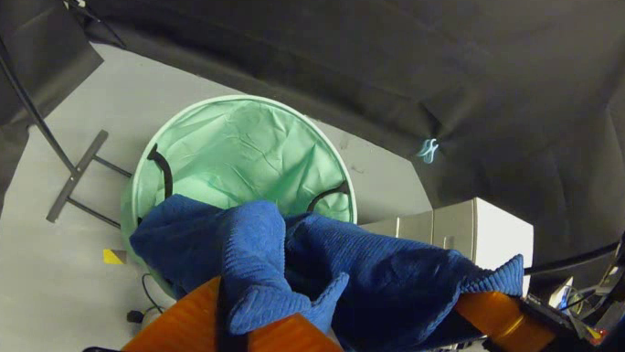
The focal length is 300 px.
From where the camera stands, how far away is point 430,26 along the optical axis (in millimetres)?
642

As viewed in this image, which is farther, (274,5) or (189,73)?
(189,73)

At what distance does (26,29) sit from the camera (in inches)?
16.11

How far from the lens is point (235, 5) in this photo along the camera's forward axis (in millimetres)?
655

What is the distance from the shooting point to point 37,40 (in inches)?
19.09

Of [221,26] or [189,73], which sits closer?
[221,26]

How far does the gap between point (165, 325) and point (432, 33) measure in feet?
2.80

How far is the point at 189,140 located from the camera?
50.4 centimetres

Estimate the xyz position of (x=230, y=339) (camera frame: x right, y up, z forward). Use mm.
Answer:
(-26, -72, 93)

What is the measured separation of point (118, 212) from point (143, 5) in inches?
28.57

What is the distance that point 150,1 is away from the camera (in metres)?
0.62

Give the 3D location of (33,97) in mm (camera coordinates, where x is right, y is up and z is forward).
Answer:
(-867, 283, 577)

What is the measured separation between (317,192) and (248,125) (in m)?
0.20

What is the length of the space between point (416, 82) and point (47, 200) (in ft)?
3.95

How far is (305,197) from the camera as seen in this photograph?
0.59 meters

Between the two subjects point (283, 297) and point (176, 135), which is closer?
point (283, 297)

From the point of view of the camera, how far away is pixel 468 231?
517 millimetres

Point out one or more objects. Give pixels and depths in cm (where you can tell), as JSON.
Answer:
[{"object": "green hamper", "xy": [238, 146], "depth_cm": 63.2}, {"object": "blue cloth", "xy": [312, 264]}]
